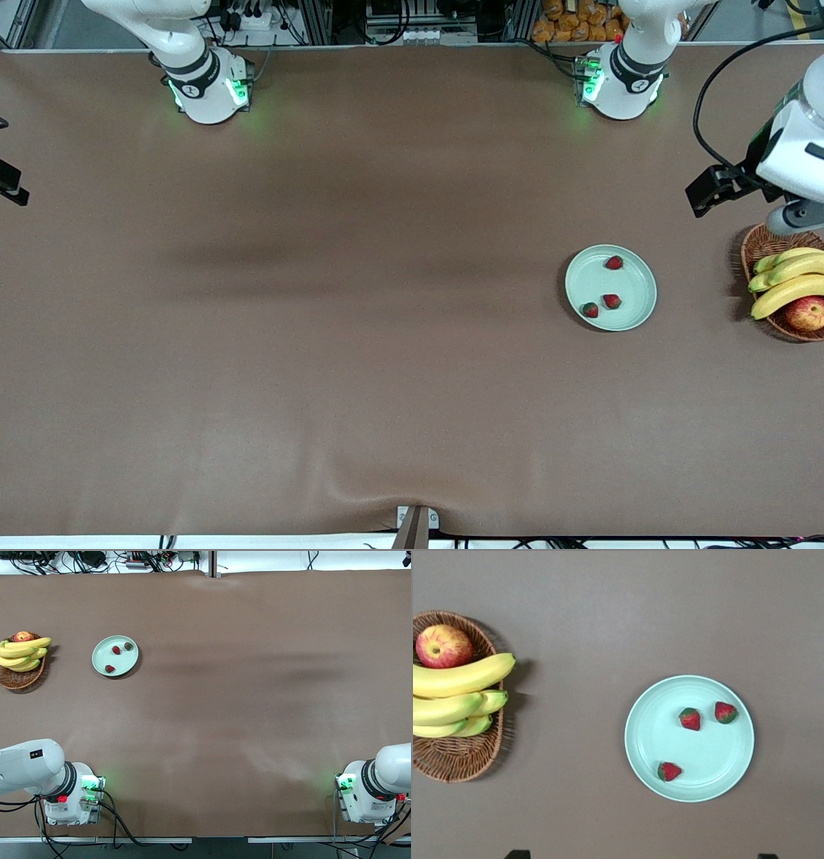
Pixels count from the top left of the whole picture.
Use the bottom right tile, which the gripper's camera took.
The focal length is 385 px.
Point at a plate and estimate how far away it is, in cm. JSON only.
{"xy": [714, 757], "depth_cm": 60.9}
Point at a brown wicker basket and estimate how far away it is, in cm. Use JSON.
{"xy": [449, 761], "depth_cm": 66.2}
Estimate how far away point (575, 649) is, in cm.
61.5
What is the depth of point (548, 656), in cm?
62.2
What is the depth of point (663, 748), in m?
0.619
